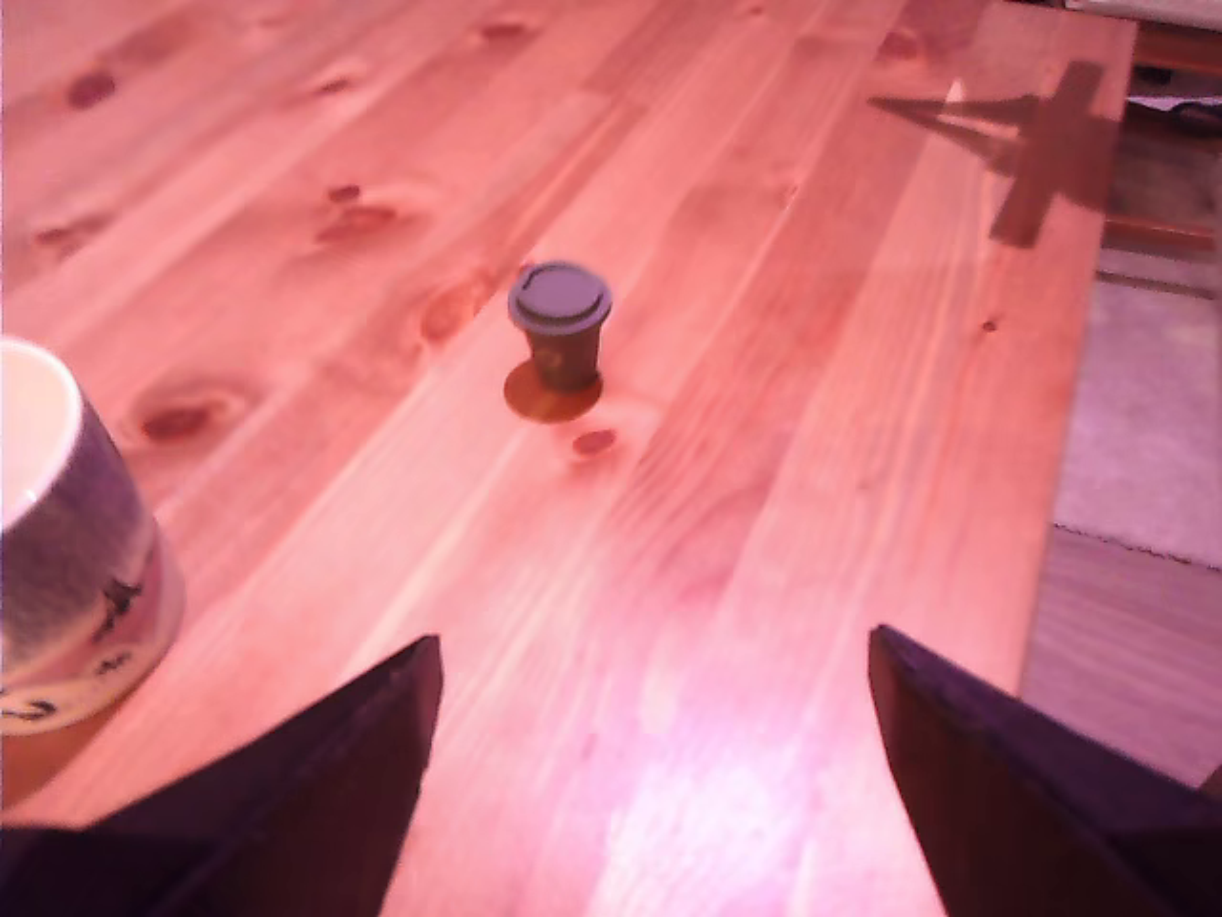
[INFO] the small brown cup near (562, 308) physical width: 28 millimeters
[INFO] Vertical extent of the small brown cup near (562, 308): 39 millimeters
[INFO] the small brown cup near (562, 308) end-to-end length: 46 millimeters
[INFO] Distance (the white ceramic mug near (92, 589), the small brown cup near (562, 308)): 162 millimeters
